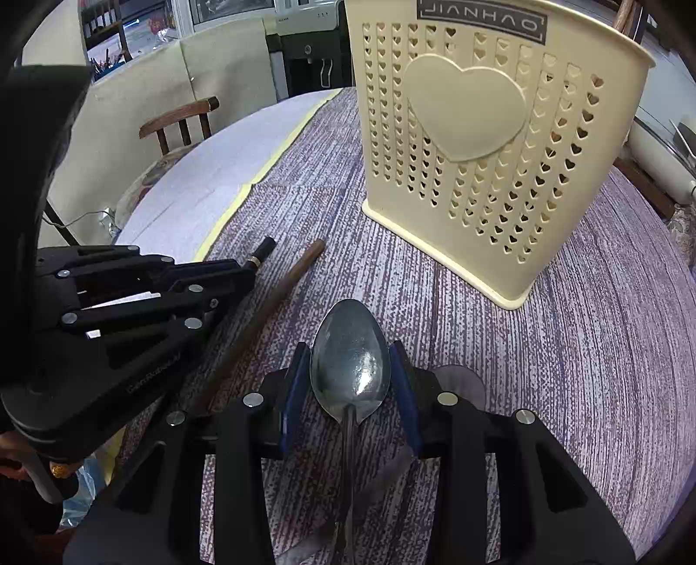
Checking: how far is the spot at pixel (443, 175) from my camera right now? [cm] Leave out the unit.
12.1
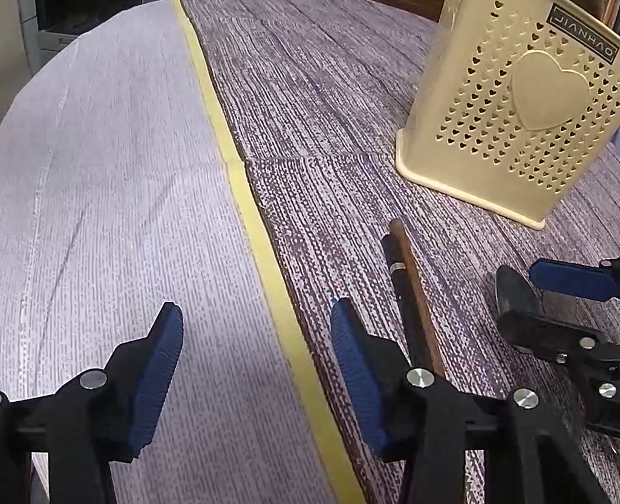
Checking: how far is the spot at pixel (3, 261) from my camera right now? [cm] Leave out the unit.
13.7
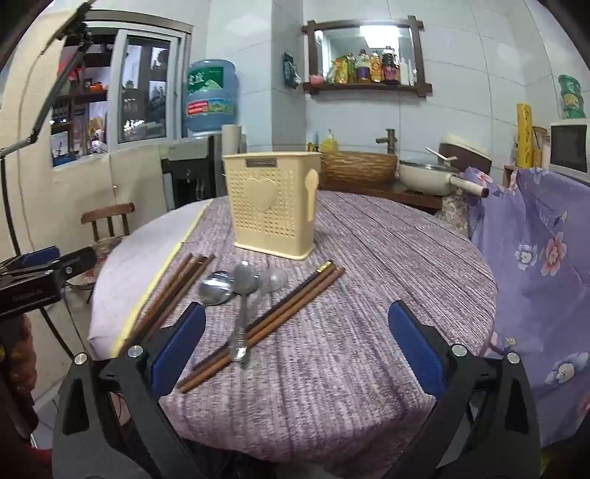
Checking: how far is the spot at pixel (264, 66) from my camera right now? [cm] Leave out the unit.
89.4
